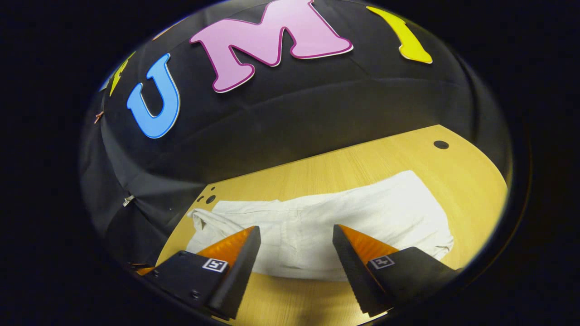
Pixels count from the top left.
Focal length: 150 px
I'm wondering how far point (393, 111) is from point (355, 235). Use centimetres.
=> 42.8 cm.
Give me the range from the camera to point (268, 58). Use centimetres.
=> 24.0 cm.
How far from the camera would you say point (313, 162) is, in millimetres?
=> 462 mm.
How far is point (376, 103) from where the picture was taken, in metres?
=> 0.323 m.
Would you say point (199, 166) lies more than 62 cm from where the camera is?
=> Nope.
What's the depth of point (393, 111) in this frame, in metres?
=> 0.334 m.
